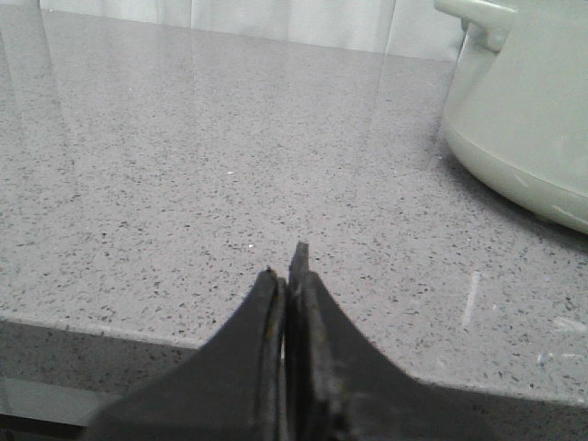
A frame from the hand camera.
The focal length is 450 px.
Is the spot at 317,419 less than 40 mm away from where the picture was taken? No
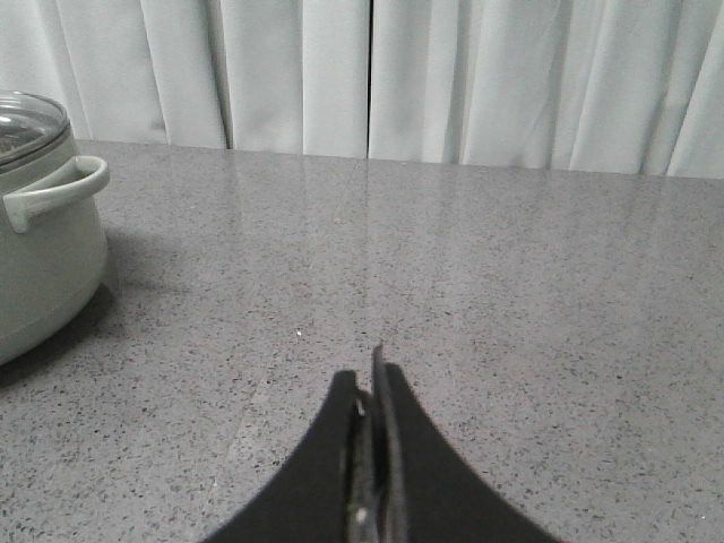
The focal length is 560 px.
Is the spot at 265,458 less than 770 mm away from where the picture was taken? Yes
